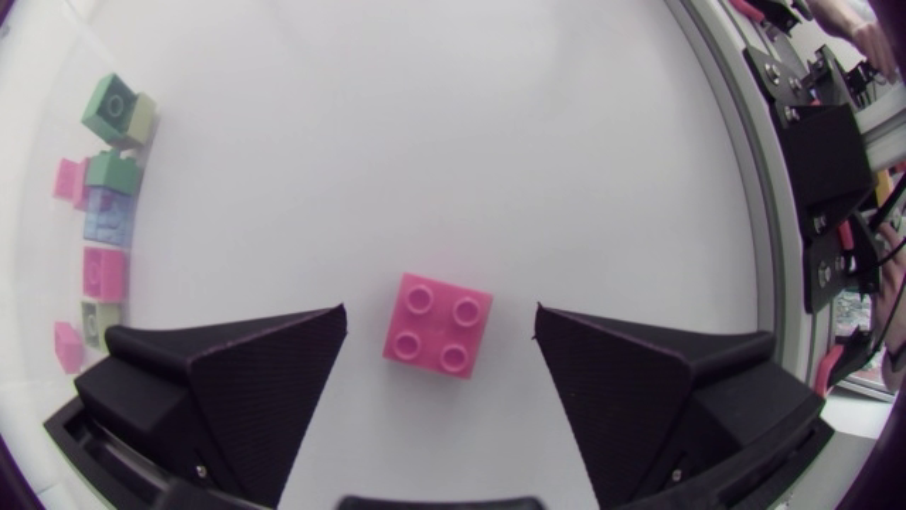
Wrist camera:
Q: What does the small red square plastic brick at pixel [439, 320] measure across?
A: 3.1 cm
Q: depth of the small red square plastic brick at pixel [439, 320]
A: 10.5 cm
